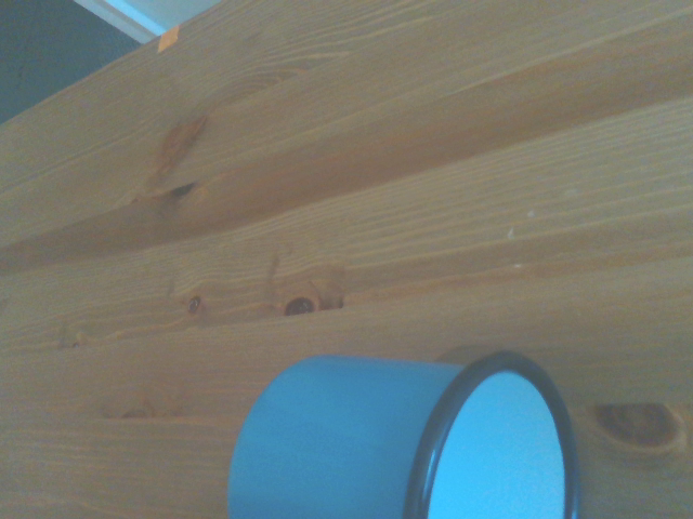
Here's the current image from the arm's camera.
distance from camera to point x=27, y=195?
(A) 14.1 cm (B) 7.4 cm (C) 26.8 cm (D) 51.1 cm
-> D
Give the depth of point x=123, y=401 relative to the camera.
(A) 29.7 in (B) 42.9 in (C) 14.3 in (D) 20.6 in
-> C
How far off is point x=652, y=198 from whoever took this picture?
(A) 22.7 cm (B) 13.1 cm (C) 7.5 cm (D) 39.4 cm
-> A
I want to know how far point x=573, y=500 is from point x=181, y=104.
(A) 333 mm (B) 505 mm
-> A
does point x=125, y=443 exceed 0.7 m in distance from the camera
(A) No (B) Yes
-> A
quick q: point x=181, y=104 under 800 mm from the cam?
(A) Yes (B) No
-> A
